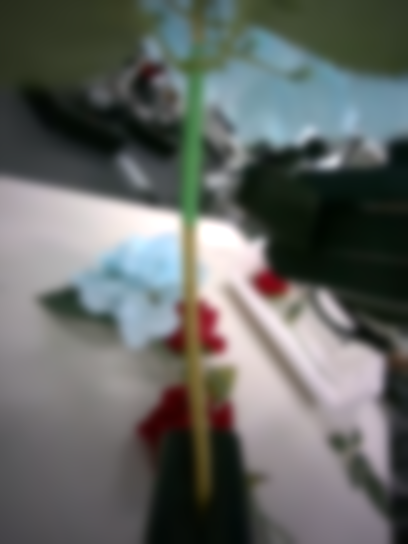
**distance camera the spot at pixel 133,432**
The depth is 12.8 inches.

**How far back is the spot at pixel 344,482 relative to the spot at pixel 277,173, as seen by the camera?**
The gap is 15.7 inches.

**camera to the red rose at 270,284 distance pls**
About 30.8 inches from the camera.

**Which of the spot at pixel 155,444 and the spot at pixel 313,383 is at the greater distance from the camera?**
The spot at pixel 313,383 is deeper.

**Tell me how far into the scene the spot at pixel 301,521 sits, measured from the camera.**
16.0 inches from the camera.

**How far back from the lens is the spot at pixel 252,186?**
It's about 5.4 inches away.

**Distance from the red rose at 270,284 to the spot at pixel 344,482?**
The distance is about 16.0 inches.

